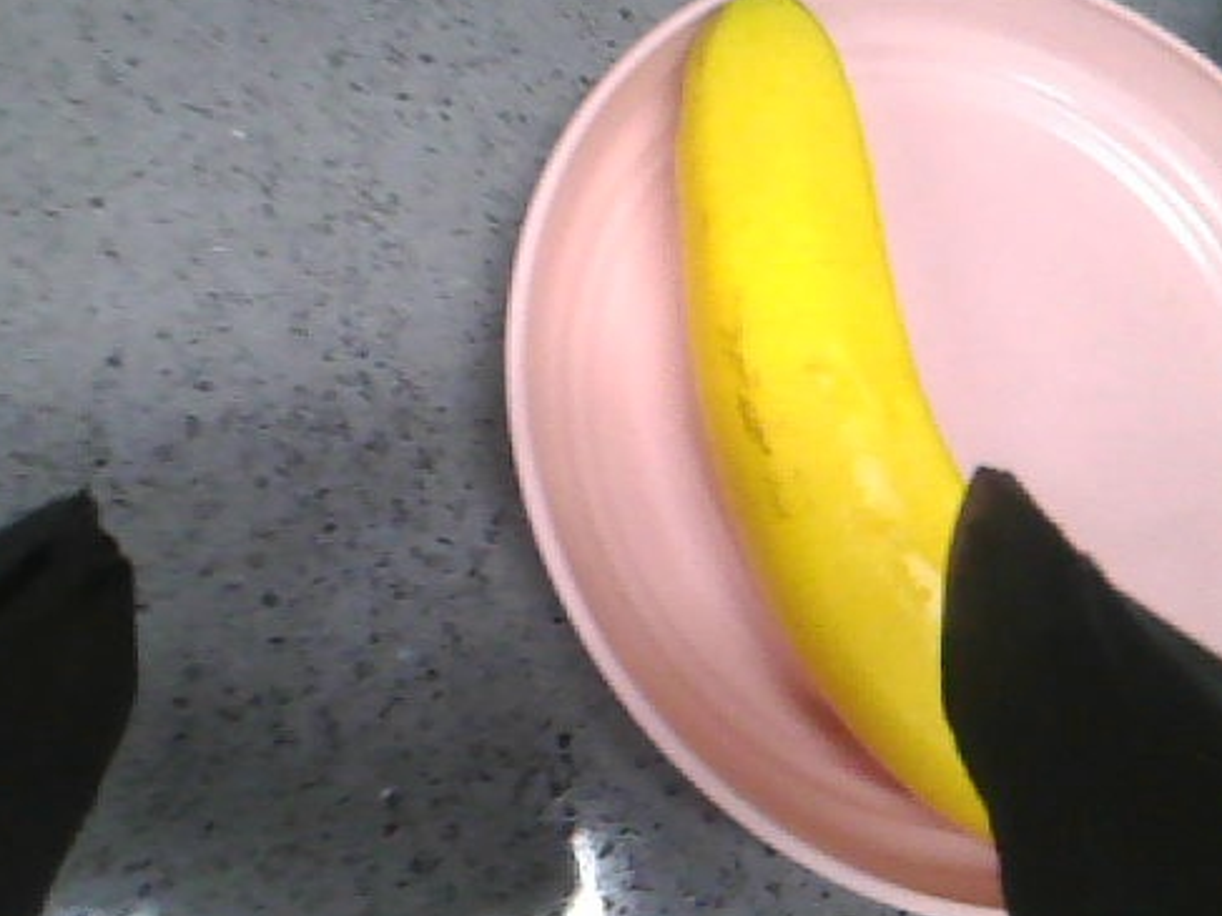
Is the banana at x=801, y=360's width under 6 centimetres? Reply YES or NO.

YES

Length of the banana at x=801, y=360 (longest side)? Round it. Spell it out.

fifteen centimetres

Could you figure out which of the banana at x=801, y=360 and the plate at x=1127, y=335 is farther away?

the plate

